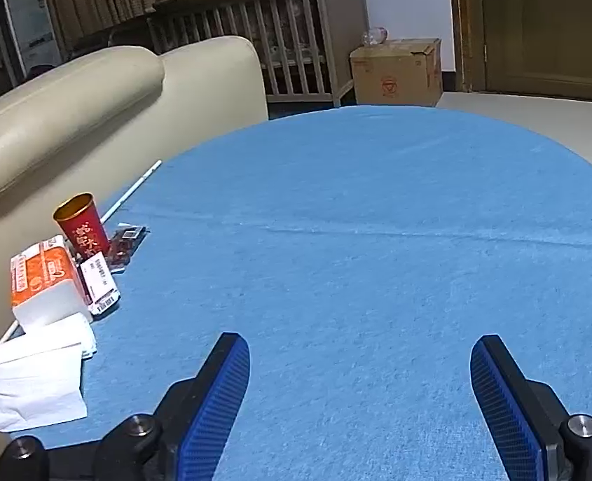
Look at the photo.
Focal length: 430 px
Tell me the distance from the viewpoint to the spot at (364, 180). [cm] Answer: ~60.5 cm
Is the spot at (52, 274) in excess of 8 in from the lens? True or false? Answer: True
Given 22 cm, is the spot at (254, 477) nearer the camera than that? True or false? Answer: False
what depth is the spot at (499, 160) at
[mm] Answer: ~579 mm
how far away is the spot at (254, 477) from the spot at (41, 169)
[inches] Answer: ~23.7 in
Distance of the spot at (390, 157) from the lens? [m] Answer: ~0.647 m
